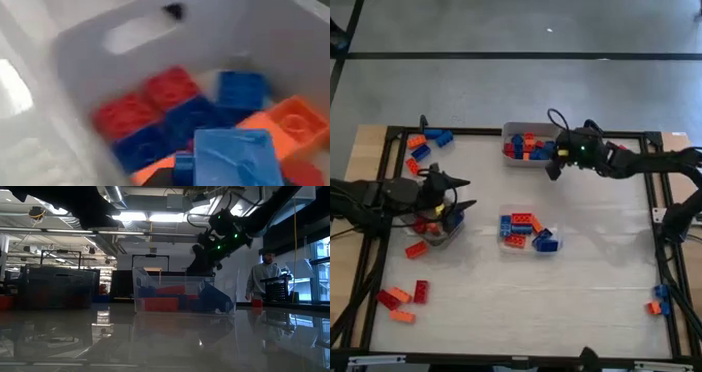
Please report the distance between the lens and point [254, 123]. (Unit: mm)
approx. 227 mm
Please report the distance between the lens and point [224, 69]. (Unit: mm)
approx. 291 mm
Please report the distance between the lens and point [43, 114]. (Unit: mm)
approx. 292 mm
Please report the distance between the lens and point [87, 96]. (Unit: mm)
approx. 248 mm
